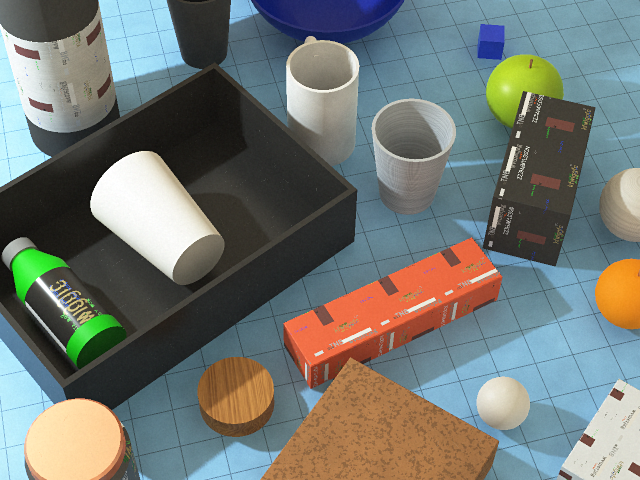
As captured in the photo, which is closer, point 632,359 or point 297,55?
point 632,359

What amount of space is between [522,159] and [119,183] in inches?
13.82

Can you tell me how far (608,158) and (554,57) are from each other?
0.462 ft

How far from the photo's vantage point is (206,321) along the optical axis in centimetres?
98.2

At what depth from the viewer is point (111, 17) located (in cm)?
124.5

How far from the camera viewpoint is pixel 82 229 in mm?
1076

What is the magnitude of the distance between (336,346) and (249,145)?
0.256m

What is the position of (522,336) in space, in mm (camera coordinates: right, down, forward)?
(174, 83, 1016)

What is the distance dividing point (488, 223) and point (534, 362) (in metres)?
0.129

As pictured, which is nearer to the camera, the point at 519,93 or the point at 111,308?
the point at 111,308

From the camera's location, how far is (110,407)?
0.965 metres

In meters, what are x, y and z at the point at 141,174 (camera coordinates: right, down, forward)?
(-0.154, -0.056, 1.016)

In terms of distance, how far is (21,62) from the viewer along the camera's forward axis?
1.032 metres

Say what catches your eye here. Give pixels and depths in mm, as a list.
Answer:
- cup (411, 140): 1091 mm

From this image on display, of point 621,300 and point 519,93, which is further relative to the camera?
point 519,93

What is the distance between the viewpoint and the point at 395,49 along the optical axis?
1221mm

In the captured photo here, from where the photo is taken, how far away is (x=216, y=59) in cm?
119.6

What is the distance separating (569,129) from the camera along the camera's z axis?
3.461 ft
